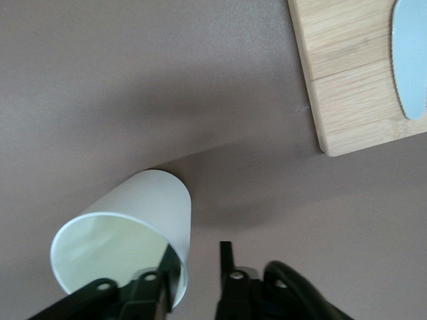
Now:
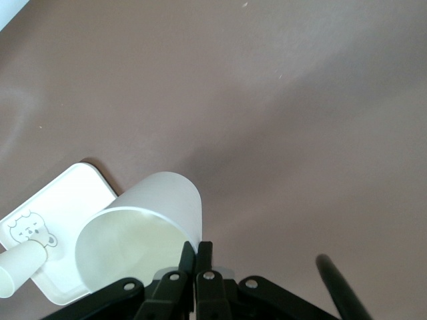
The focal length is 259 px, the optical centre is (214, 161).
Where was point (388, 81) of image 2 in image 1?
[104, 93]
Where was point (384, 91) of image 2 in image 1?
[99, 108]
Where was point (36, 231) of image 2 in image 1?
out of view
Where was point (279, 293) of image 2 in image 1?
on the gripper
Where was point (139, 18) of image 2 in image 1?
out of view
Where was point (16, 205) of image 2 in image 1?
out of view
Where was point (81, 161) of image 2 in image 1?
out of view
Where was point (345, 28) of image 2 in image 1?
out of view
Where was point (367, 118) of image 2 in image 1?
[76, 144]
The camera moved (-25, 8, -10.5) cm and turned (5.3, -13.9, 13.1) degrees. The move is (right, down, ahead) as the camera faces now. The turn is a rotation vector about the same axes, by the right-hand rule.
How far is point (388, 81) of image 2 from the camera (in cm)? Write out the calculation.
Match in image 1: (104, 93)
Lens distortion: small
Corrected for the turn = (104, 93) rotated by (-5.3, 13.9, -13.1) degrees = (165, 139)
Shift in x = 165 − 388 = -223 px
Pixels from centre = 165 − 214 = -49 px
Depth = (focal length × move right − pixels from centre × move ahead) / shift = (259 × (-25) − (-49) × (-10.5)) / (-223) = (-6475 − 514.5) / (-223) = -6989.5 / (-223) = 31.3 cm
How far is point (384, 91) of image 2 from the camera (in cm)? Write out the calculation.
Match in image 1: (99, 108)
Lens distortion: small
Corrected for the turn = (99, 108) rotated by (-5.3, 13.9, -13.1) degrees = (163, 154)
Shift in x = 163 − 384 = -221 px
Pixels from centre = 163 − 214 = -51 px
Depth = (focal length × move right − pixels from centre × move ahead) / shift = (259 × (-25) − (-51) × (-10.5)) / (-221) = (-6475 − 535.5) / (-221) = -7010.5 / (-221) = 31.7 cm
